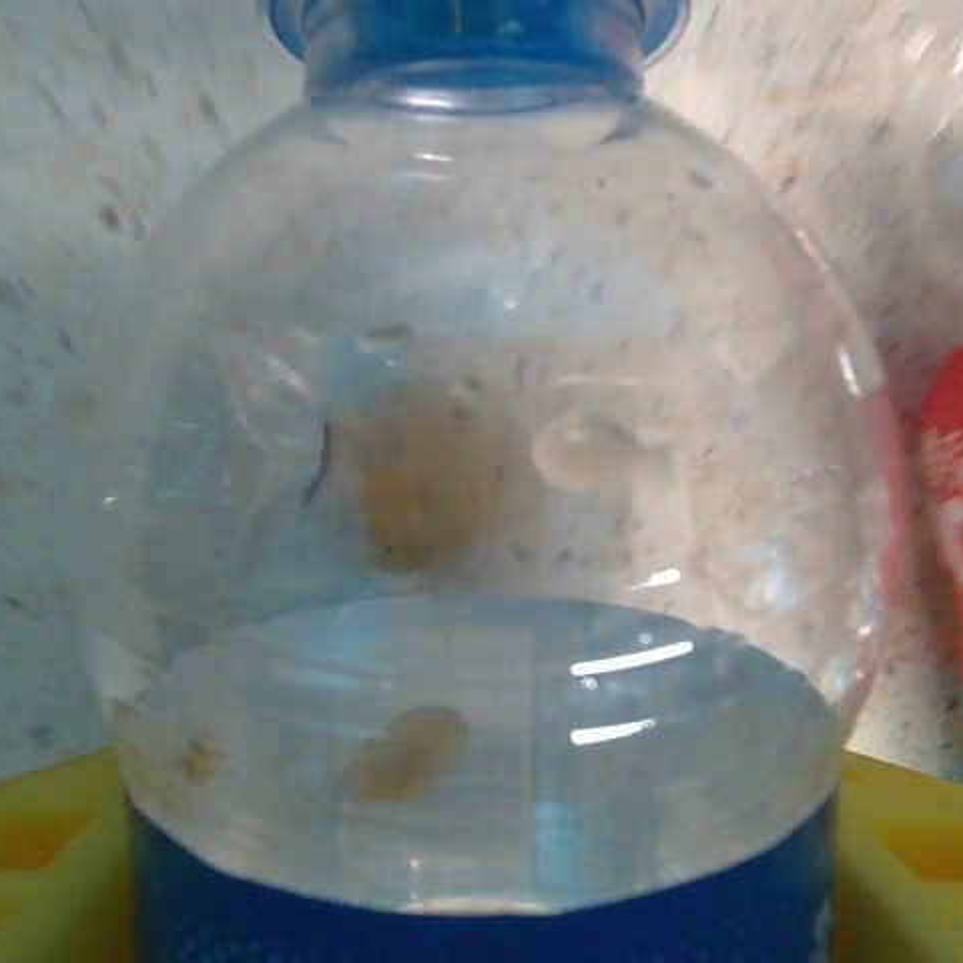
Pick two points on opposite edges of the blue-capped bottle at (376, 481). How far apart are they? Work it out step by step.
Real size ≈ 12.6 cm
Endpoints: (85, 481), (885, 481)
Size in pixels = 885 - 85 = 800 px
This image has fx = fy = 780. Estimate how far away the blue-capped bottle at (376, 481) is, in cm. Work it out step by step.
Depth = focal length × real size / size in pixels = 780 × 12.6 / 800 = 12.3 cm
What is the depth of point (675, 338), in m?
0.124
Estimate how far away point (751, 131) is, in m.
0.123
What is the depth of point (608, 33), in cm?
11.6
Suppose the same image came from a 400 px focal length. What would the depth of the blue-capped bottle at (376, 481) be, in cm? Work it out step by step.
Depth = focal length × real size / size in pixels = 400 × 12.6 / 800 = 6.3 cm
